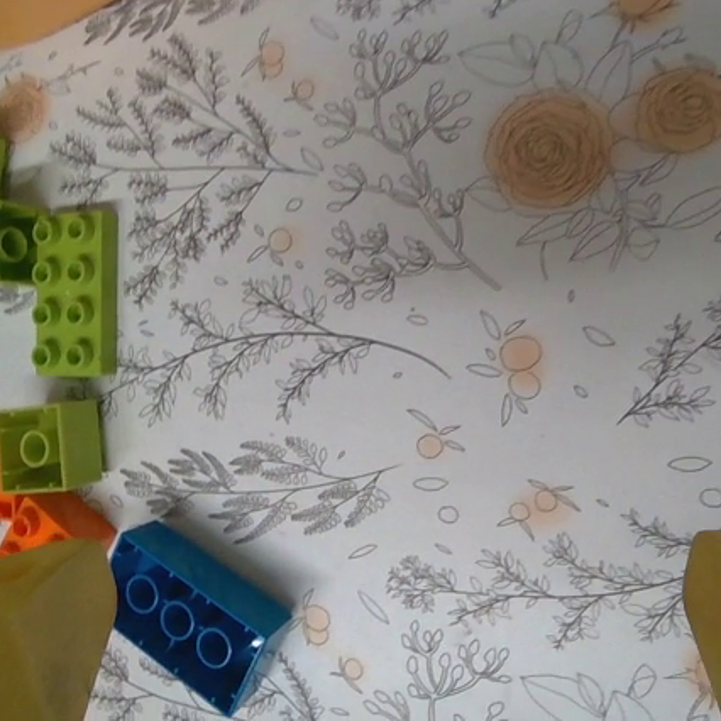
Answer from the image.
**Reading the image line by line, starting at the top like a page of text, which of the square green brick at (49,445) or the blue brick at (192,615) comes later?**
the blue brick

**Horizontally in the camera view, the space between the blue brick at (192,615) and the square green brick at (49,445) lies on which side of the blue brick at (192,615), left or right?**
left

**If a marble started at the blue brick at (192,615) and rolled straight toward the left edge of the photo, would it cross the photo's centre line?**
no

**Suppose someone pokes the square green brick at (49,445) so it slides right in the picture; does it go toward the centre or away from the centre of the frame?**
toward the centre

